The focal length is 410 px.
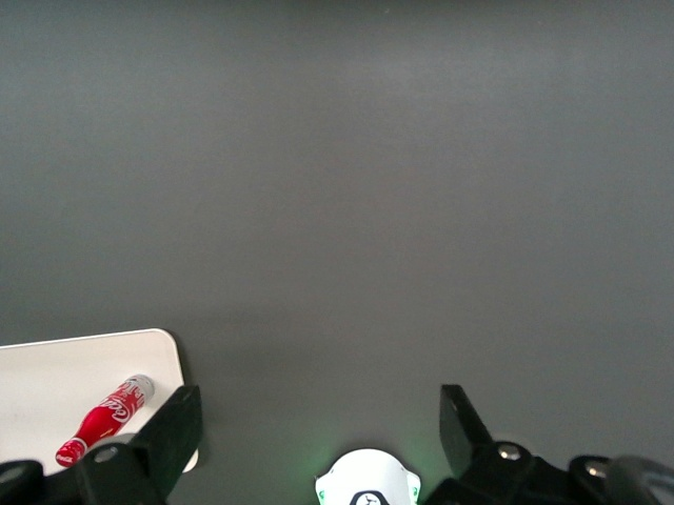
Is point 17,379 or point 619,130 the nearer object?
point 619,130

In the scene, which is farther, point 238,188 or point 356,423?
point 356,423

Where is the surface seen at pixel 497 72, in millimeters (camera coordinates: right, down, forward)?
(227, -264, 586)

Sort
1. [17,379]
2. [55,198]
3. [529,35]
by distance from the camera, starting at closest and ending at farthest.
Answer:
[529,35]
[55,198]
[17,379]

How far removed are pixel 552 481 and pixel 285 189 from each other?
0.564 metres

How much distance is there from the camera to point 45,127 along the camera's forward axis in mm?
595

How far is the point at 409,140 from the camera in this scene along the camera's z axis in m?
0.605

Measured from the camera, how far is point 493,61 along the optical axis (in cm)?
58.3

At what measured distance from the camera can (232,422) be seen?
2.298 feet

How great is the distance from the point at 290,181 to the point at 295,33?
0.209m

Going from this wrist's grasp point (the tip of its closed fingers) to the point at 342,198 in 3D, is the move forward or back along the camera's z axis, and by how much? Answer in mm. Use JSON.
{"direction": "forward", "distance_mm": 467}

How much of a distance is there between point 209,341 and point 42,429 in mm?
341

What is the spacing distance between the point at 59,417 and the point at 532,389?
0.816m

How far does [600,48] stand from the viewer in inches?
22.88

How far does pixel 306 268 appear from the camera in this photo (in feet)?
2.115

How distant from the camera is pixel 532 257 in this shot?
64.6 centimetres

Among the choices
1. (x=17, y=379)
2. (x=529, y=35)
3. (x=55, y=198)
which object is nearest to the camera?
(x=529, y=35)

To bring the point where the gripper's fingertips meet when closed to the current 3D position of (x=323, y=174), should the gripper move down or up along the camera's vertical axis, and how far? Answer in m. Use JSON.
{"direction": "up", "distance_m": 0.173}

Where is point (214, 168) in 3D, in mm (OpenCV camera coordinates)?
(-192, -127, 611)

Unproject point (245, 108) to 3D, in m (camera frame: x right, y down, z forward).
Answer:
(-0.141, -0.212, 0.593)

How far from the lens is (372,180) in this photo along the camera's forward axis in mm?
617

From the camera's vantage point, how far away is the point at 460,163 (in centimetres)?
61.3

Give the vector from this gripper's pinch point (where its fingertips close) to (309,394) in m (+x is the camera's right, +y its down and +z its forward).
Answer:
(-0.046, 0.187, 0.536)

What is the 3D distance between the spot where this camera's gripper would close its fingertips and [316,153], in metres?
0.497

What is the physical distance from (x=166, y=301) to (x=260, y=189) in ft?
0.784

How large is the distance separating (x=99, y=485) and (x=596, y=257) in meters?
0.728

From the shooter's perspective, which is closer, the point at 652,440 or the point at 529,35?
the point at 529,35
